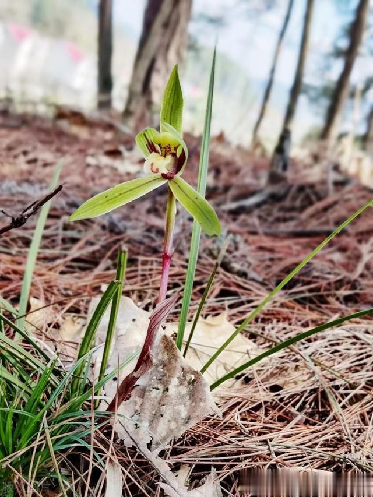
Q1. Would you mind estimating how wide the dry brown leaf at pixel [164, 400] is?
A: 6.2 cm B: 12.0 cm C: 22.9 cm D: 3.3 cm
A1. D

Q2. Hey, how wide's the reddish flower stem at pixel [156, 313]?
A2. 0.4 cm

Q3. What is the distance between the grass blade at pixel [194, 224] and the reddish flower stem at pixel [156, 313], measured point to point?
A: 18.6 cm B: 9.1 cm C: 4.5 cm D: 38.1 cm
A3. C

